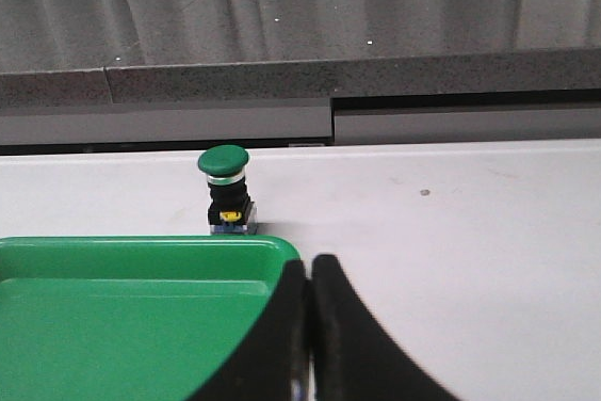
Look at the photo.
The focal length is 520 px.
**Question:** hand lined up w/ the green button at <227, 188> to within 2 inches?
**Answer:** Nope.

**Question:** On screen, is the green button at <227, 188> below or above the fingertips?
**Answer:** Above.

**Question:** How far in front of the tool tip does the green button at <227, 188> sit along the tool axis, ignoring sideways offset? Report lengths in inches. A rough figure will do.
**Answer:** 10

